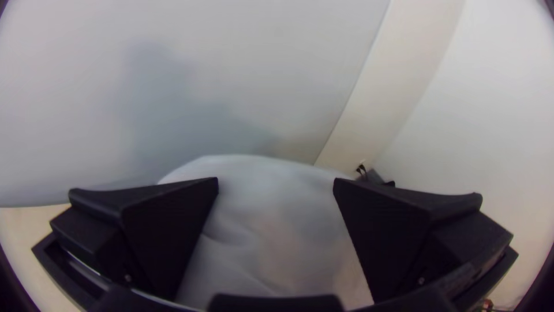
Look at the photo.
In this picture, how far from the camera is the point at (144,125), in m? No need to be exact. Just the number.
0.26
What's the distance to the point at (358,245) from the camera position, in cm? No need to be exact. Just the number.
8
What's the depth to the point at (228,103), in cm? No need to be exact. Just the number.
33
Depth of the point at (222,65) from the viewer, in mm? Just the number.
279
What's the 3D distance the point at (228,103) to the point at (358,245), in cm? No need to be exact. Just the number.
30
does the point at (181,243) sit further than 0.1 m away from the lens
no
